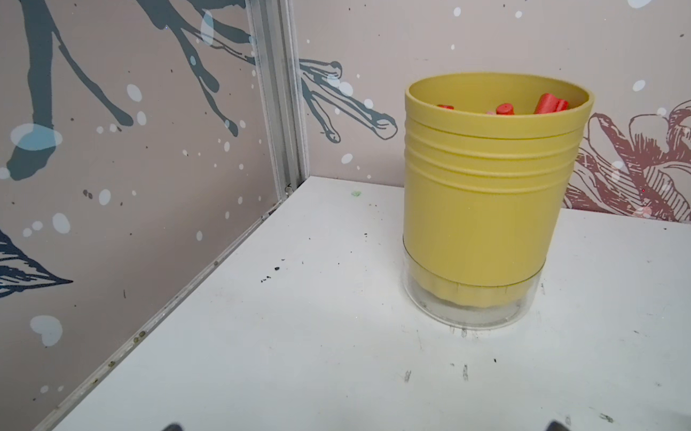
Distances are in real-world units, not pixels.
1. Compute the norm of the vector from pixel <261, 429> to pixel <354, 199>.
About 285 millimetres
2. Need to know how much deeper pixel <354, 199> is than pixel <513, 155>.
About 262 millimetres
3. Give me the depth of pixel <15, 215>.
About 258 millimetres
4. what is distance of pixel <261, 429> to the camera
About 217 millimetres
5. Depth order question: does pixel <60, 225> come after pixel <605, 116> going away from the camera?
Nope
